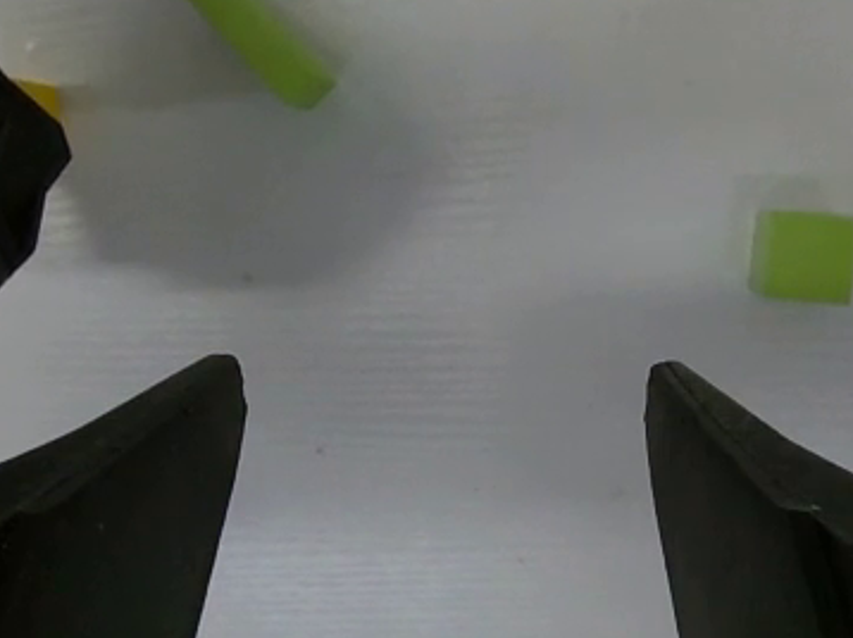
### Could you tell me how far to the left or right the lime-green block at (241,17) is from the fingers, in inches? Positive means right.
-2.6

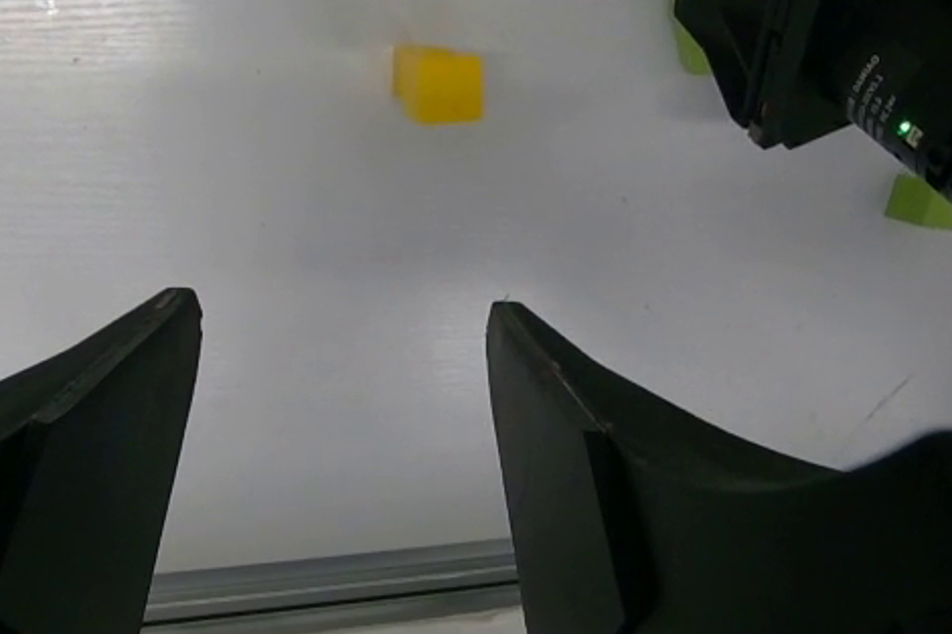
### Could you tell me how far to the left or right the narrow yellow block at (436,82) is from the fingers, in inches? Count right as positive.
1.2

